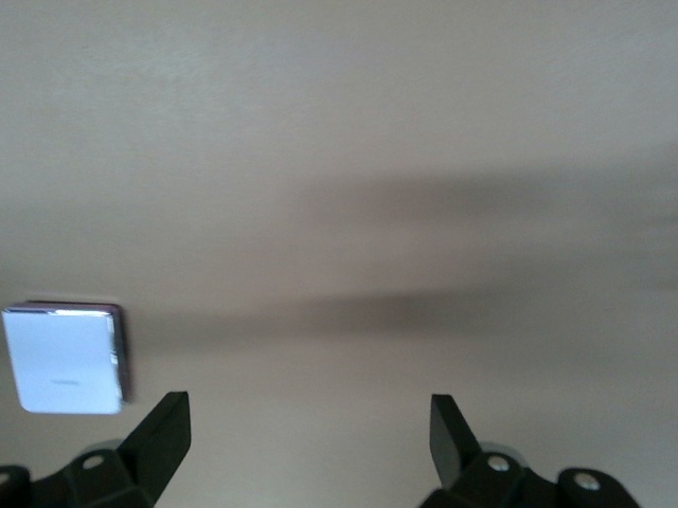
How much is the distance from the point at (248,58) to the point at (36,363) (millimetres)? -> The distance is about 267 mm.
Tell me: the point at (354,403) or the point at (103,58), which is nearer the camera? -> The point at (103,58) is closer.
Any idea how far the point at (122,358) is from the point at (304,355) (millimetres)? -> Close to 139 mm.
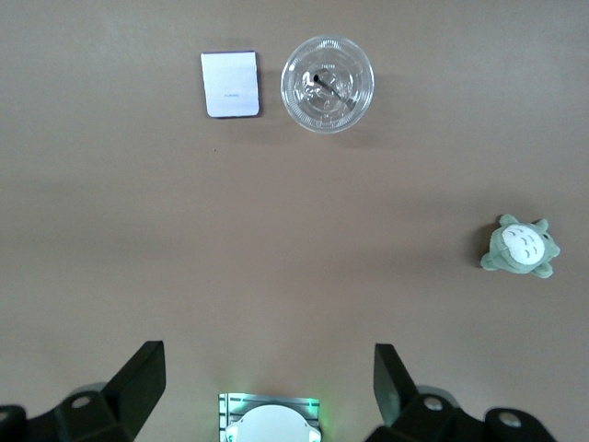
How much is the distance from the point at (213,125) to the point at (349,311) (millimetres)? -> The distance is about 383 mm.
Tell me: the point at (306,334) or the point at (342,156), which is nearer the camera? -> The point at (342,156) is closer.
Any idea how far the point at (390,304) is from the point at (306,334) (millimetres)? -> Close to 159 mm.
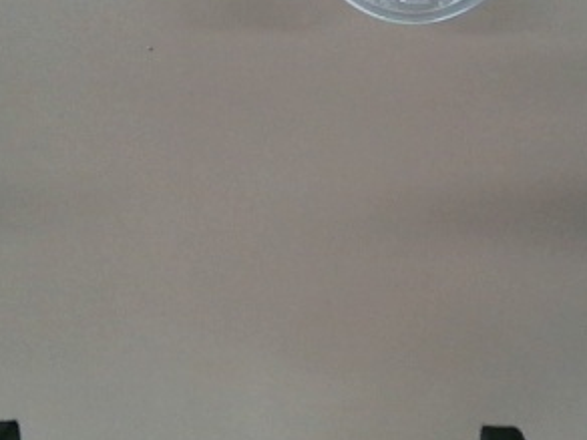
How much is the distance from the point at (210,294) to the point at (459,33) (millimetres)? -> The distance is about 258 mm.
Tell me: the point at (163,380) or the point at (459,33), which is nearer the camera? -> The point at (459,33) is closer.
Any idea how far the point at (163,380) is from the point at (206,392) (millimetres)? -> Close to 34 mm.
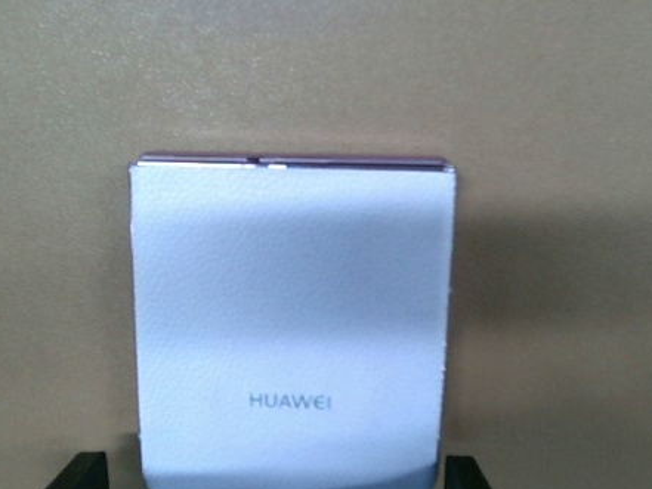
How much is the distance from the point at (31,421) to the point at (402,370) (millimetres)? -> The distance is about 107 mm.
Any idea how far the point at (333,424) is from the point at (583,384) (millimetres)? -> Close to 69 mm.
